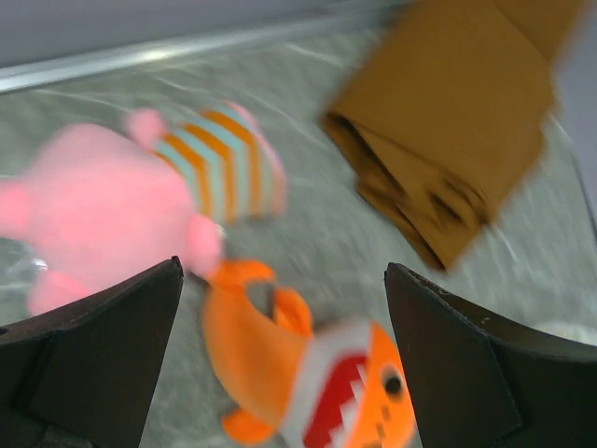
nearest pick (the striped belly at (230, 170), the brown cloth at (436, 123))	striped belly
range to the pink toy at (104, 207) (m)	0.229
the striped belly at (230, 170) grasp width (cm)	6.8
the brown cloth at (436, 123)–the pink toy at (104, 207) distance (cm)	27.9
